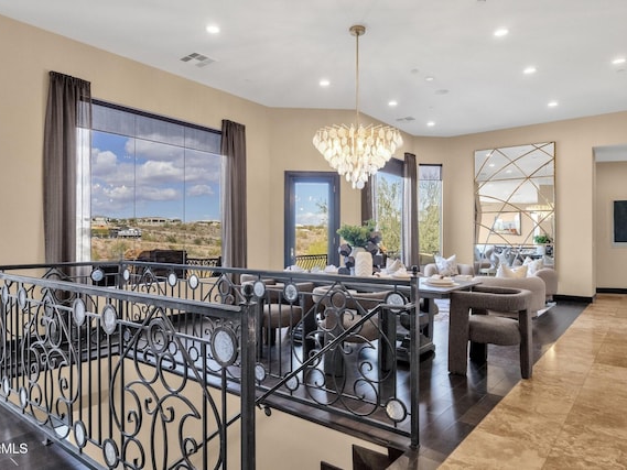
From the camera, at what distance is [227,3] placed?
413cm

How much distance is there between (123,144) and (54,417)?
4.09 metres

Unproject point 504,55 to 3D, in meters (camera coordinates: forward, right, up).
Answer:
(5.48, 2.52, 2.38)

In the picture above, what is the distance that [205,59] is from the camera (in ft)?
18.0

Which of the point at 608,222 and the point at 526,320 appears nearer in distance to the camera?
the point at 526,320

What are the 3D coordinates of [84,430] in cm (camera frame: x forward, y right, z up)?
(217, -124, -106)

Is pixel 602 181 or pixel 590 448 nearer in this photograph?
pixel 590 448

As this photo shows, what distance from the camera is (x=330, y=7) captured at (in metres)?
4.24

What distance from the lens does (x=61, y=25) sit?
452 cm

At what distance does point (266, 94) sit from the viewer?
685 centimetres

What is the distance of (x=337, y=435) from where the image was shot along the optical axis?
110 inches

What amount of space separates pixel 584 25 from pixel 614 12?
1.00 feet

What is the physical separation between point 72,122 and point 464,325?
4897mm

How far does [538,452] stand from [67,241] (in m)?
4.93

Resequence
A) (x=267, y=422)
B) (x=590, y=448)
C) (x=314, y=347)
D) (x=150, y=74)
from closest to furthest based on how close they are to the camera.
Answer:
(x=590, y=448) < (x=267, y=422) < (x=314, y=347) < (x=150, y=74)

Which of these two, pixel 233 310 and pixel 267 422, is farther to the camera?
pixel 267 422

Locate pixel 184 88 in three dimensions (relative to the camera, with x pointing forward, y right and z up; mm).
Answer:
(6167, -1974, 2242)

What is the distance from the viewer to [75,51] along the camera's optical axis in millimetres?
4899

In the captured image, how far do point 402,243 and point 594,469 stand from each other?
7.05 meters

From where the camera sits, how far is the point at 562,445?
264 centimetres

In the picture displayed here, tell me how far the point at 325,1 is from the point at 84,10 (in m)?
2.53

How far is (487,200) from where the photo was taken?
9506 mm

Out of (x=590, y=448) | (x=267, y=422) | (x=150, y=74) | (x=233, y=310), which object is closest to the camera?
(x=233, y=310)
